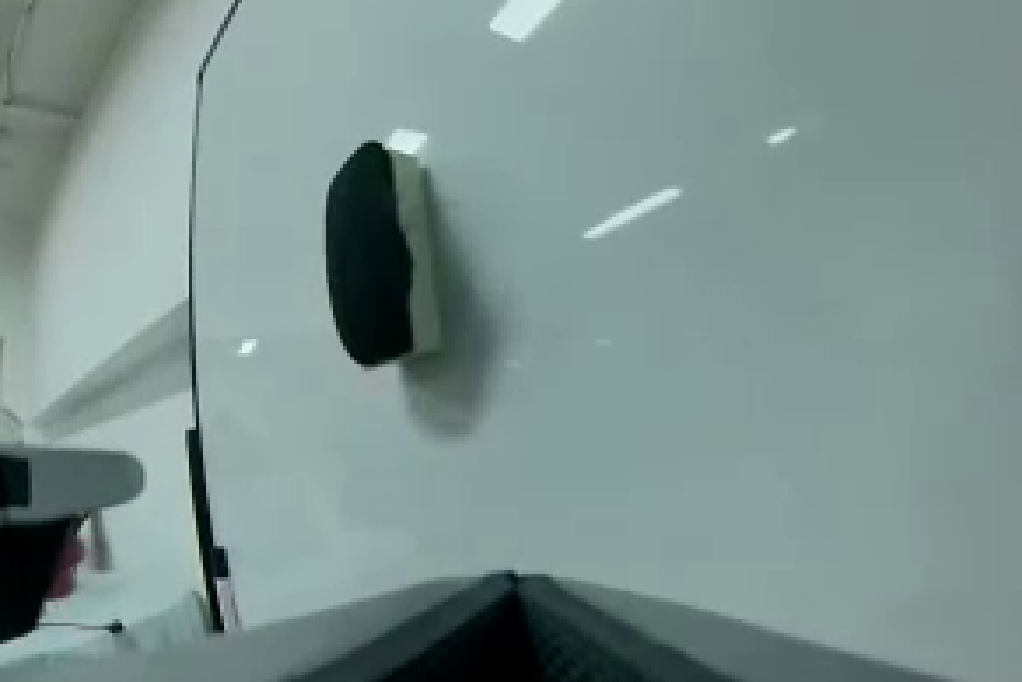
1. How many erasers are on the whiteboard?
One
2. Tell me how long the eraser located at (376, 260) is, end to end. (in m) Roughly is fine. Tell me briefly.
The estimate for the length of the eraser located at (376, 260) is 0.11 m.
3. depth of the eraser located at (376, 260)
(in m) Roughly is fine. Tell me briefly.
The eraser located at (376, 260) appears at a camera distance of 0.25 m.
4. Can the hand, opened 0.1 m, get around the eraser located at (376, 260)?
yes
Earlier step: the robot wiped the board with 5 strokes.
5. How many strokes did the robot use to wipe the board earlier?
5 strokes
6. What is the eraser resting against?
The whiteboard
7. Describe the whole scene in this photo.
A glossy whiteboard fills most of the view, with a dark-backed, pale-sided eraser against it and bright light reflections on its surface. The gripper's grey and black jaws come in from the bottom edge. On the left, past the board's dark edge, are a pale wall and part of a grey and black device.
